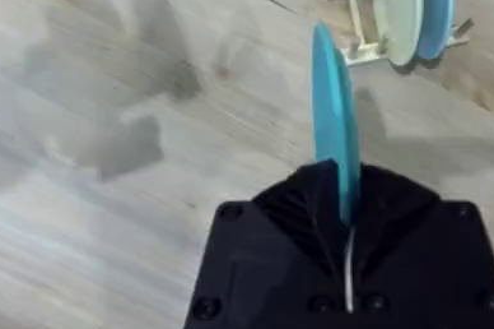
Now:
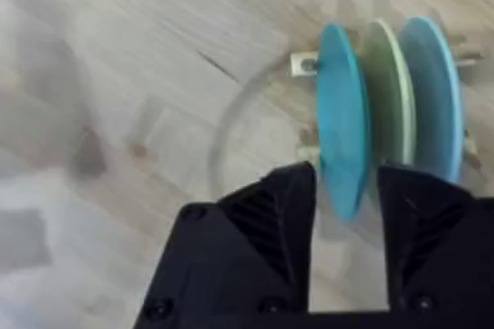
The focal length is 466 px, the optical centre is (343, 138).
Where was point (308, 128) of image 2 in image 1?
[348, 38]
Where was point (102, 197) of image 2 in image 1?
[198, 111]
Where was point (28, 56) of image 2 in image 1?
[140, 14]
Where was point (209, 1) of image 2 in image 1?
out of view
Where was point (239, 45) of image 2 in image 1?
out of view
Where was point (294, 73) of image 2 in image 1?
out of view
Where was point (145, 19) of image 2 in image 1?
out of view
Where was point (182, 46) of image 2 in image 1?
out of view
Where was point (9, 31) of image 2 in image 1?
out of view
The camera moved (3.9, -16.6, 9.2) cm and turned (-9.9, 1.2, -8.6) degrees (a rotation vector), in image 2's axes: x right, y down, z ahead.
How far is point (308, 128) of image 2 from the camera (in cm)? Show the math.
Match in image 1: (348, 38)
Lens distortion: small
Without the rotation = (348, 38) rotated by (9.9, -1.2, 8.6) degrees = (360, -49)
Disparity in y = -49 − 128 = -177 px
Pixels from centre = -49 − 138 = -187 px
Depth = (focal length × move down − pixels from centre × move ahead) ÷ disparity = (466 × (-16.6) − (-187) × 9.2) ÷ (-177) = (-7735.6 − (-1720.4)) ÷ (-177) = -6015.2 ÷ (-177) = 34.0 cm
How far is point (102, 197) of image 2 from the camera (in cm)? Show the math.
Match in image 1: (198, 111)
Lens distortion: small
Without the rotation = (198, 111) rotated by (9.9, -1.2, 8.6) degrees = (195, 5)
Disparity in y = 5 − 197 = -192 px
Pixels from centre = 5 − 138 = -133 px
Depth = (focal length × move down − pixels from centre × move ahead) ÷ disparity = (466 × (-16.6) − (-133) × 9.2) ÷ (-192) = (-7735.6 − (-1223.6)) ÷ (-192) = -6512 ÷ (-192) = 33.9 cm
